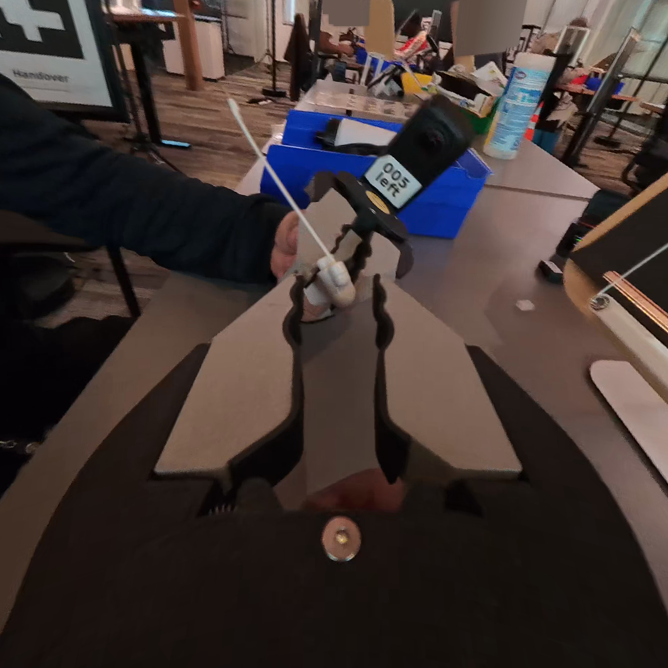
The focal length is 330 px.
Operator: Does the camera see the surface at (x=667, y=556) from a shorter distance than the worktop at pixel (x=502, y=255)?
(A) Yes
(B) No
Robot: A
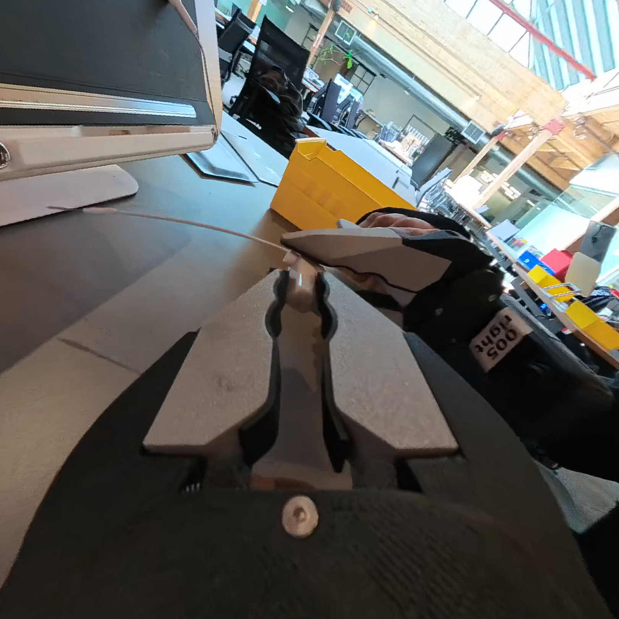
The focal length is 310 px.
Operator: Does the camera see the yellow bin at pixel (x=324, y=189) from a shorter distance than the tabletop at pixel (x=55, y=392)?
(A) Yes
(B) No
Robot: B
